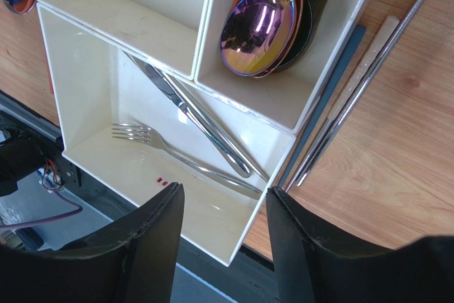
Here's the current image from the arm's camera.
From the end effector fingertips to the purple spoon at x=258, y=23 it is 9 cm.
From the end effector fingertips to the fork at x=142, y=137 it is 23 cm.
